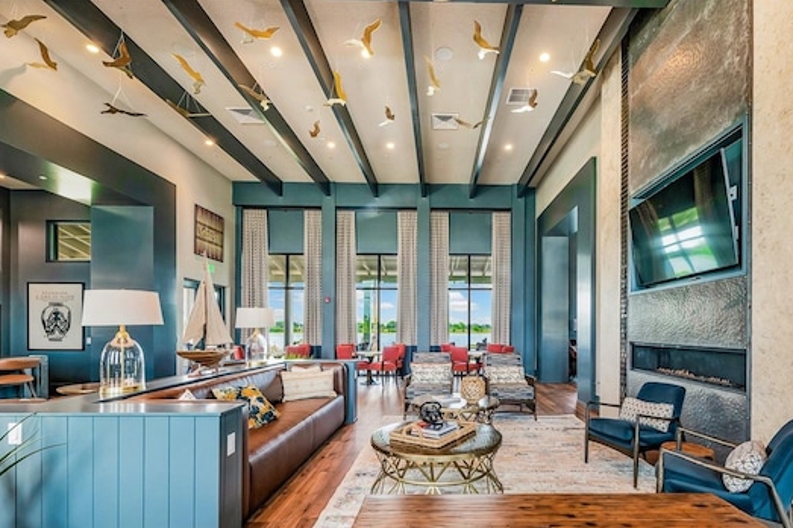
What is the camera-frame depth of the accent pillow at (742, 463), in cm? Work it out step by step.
Edge pixels: (757, 440), (729, 492)
Actual size across the line of sight: about 33.7 cm
Size in the image = sqrt((757 - 729)^2 + (492 - 440)^2) = 59 px
Focal length: about 410 px
Distance = focal length * actual size / size in the image = 410 * 33.7 / 59 = 234.2 cm
